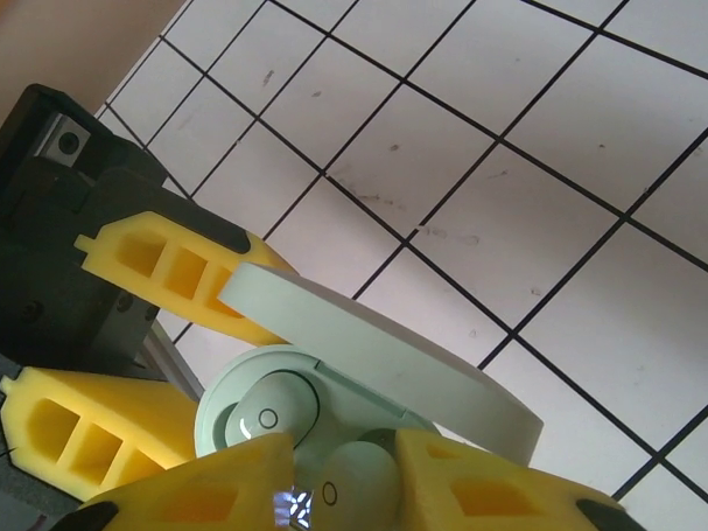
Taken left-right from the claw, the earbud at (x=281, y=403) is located 0.5 in to the left.
